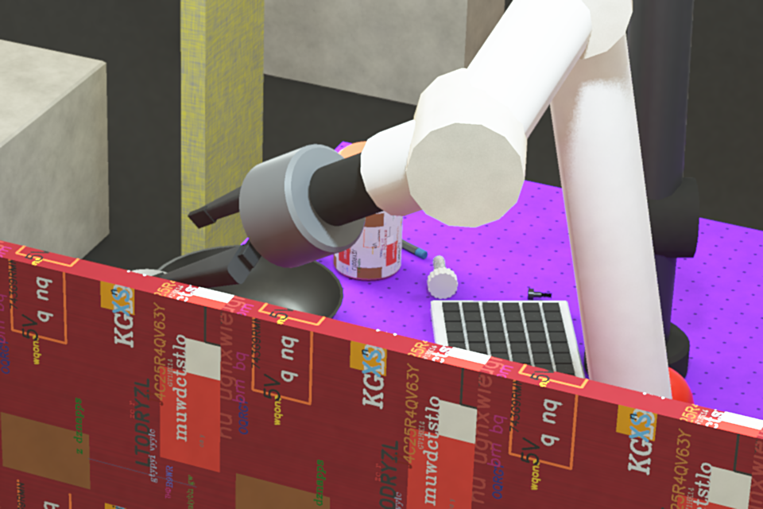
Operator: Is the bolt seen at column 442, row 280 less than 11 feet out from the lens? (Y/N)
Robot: Y
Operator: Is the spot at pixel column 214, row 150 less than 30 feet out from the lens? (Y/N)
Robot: Y
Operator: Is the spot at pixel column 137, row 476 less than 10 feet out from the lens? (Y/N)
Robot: Y
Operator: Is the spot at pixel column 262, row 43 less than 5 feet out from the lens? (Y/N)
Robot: N
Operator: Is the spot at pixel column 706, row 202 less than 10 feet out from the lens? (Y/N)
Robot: N
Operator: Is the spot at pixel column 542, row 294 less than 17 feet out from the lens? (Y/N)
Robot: Y
